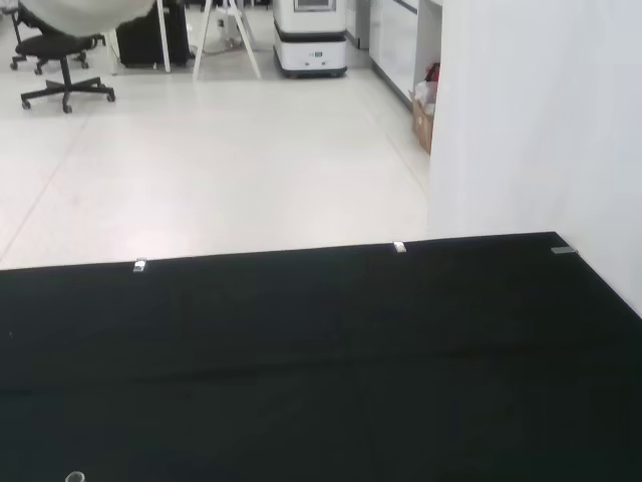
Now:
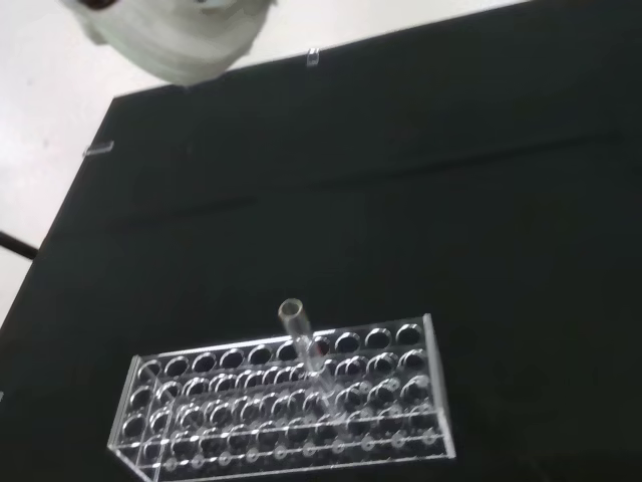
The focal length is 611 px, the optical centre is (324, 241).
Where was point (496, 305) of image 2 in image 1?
out of view
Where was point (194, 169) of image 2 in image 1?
[6, 353]
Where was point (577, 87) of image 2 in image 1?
[327, 324]
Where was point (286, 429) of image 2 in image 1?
out of view
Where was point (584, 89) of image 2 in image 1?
[331, 326]
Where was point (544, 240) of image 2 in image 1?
[282, 439]
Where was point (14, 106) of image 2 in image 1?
out of view
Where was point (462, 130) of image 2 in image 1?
[241, 345]
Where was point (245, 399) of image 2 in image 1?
out of view
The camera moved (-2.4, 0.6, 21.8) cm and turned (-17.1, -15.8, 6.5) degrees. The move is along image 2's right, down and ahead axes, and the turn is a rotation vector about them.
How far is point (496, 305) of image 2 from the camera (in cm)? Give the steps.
In image 1: out of view, so can't triangulate
Depth by eye: about 54.1 cm
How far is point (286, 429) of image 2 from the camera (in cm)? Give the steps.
In image 1: out of view, so can't triangulate
Depth by eye: about 47.1 cm
